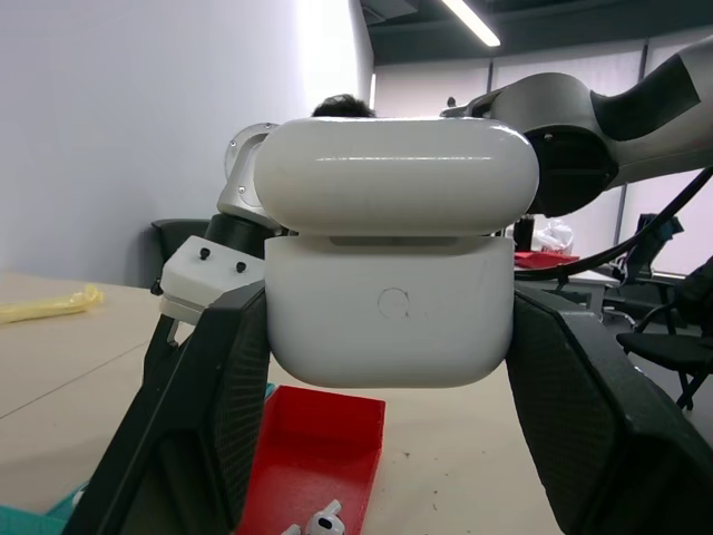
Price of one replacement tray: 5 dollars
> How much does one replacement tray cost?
One replacement tray costs 5 dollars.
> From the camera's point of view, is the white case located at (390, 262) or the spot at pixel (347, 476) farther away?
the spot at pixel (347, 476)
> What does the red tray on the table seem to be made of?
It seems to be made of plastic.
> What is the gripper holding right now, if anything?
It is holding a white case with rounded corners and its lid open.
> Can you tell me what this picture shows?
A gripper with black fingers holds an open white earbud-style case above a pale table with a red tray, with a robot arm, chairs and windows in the background.
